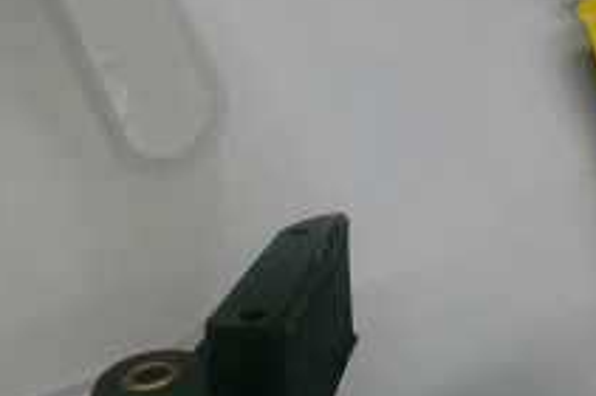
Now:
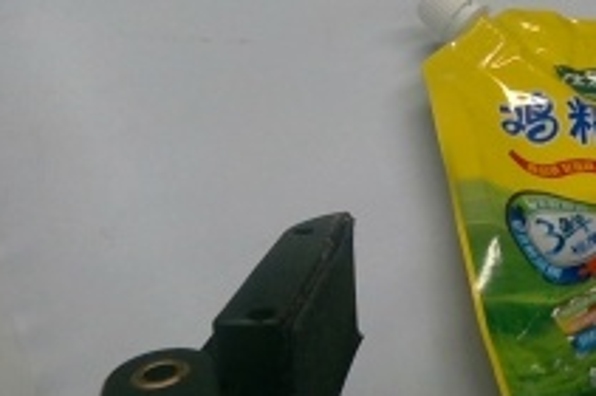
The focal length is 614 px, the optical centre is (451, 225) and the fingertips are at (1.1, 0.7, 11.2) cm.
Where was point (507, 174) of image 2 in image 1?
out of view
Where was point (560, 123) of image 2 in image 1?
out of view
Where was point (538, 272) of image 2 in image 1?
out of view
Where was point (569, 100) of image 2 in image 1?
out of view
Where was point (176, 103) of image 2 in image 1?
[332, 35]
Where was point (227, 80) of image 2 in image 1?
[378, 19]
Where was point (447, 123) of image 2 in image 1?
out of view
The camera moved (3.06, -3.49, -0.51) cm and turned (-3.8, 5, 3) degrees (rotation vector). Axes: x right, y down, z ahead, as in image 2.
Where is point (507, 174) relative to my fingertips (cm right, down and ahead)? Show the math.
Match in image 1: out of view, so can't triangulate
Depth ≈ 19.1 cm
Right of the camera = (x − centre x) × depth ÷ focal length = (507 − 451) × 19.1 ÷ 614 = 1.7 cm
Down from the camera = (y − centre y) × depth ÷ focal length = (174 − 225) × 19.1 ÷ 614 = -1.6 cm
Offset = (right, down, depth) − fingertips = (1.7, -1.6, 19.1) − (1.1, 0.7, 11.2) = (0.6, -2.3, 7.9) cm
Is that point where the fingertips would close? no
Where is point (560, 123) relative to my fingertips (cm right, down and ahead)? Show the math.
Match in image 1: out of view, so can't triangulate
Depth ≈ 21.5 cm
Right of the camera = (x − centre x) × depth ÷ focal length = (560 − 451) × 21.5 ÷ 614 = 3.8 cm
Down from the camera = (y − centre y) × depth ÷ focal length = (123 − 225) × 21.5 ÷ 614 = -3.6 cm
Offset = (right, down, depth) − fingertips = (3.8, -3.6, 21.5) − (1.1, 0.7, 11.2) = (2.7, -4.3, 10.3) cm
Is that point where the fingertips would close? no
